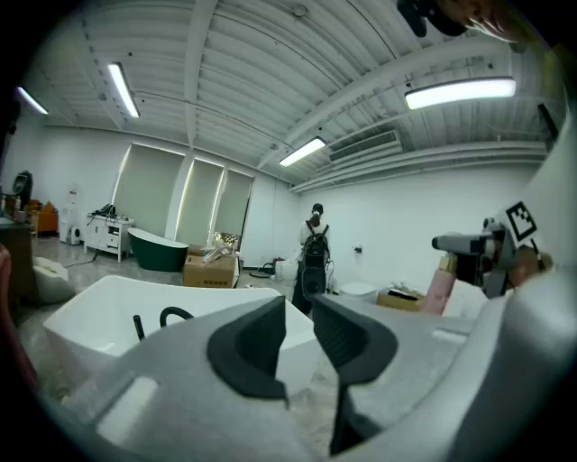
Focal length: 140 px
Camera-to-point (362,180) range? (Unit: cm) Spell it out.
Two hundred seventy-eight centimetres.
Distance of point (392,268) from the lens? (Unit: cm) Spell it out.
Two hundred six centimetres.
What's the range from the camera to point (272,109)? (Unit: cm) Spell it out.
One hundred eighty centimetres.
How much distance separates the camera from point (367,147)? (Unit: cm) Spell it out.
Two hundred three centimetres.
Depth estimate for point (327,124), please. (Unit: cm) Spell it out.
One hundred ninety-four centimetres.
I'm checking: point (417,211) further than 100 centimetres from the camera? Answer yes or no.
Yes.
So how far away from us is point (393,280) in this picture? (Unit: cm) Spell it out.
Two hundred centimetres.
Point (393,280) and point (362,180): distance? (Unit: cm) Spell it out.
Two hundred fifteen centimetres.
